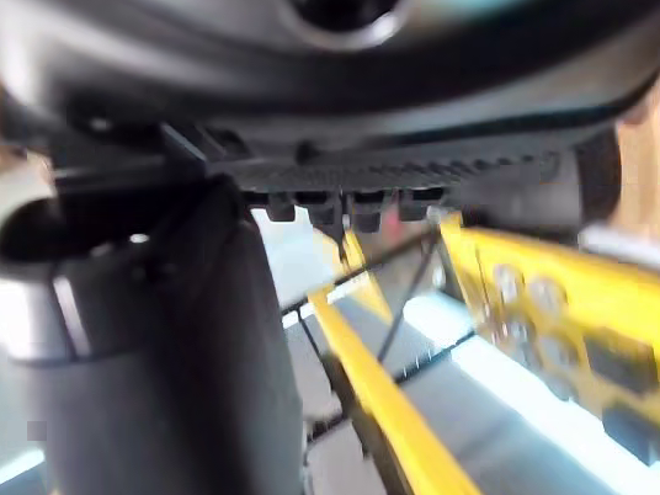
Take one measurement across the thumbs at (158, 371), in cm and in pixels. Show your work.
Actual size ≈ 4.5 cm
Opposite edges: (26, 401), (285, 343)
Size in the image = √((285 - 26)² + (401 - 343)²) = 265 px
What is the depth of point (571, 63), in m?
0.05
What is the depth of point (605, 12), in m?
0.04
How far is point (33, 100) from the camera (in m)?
0.05
